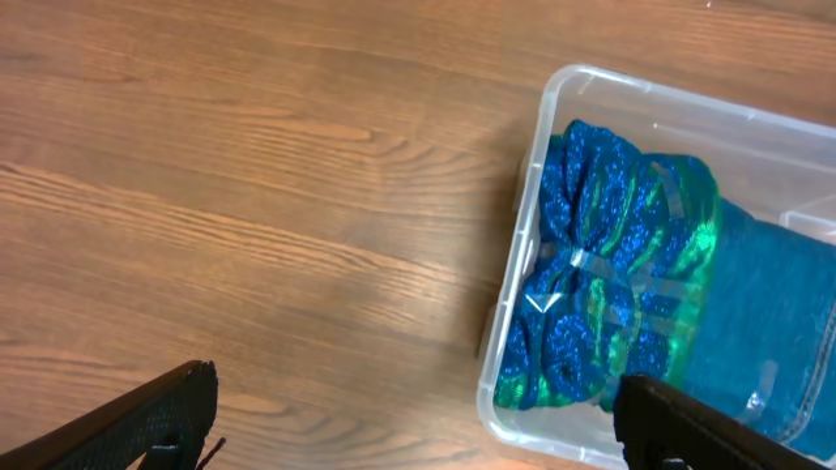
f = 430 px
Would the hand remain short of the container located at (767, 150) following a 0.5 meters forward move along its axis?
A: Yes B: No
B
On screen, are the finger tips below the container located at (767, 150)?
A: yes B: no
A
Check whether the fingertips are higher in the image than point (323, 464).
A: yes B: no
A
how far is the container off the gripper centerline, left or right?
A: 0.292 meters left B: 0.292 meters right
B
